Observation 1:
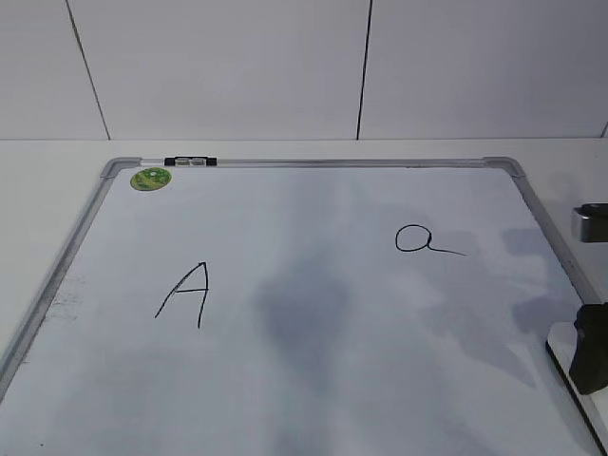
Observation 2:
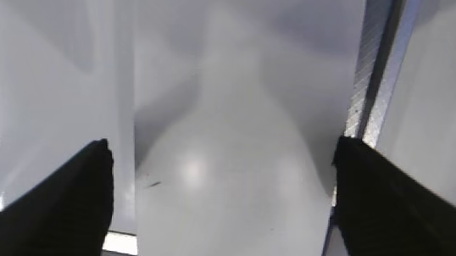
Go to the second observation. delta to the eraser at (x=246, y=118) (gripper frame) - Right by 0.7 centimetres / up by 1.0 centimetres / forward by 0.9 centimetres.
